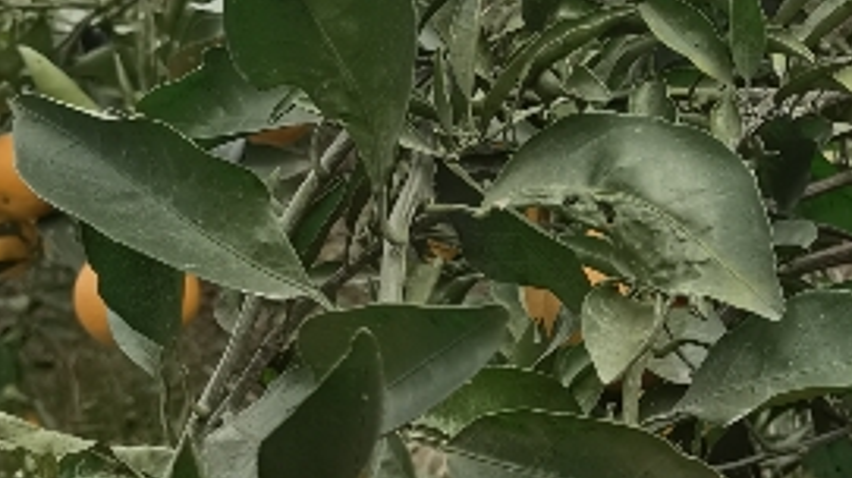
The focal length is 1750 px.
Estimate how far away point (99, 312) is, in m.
1.55
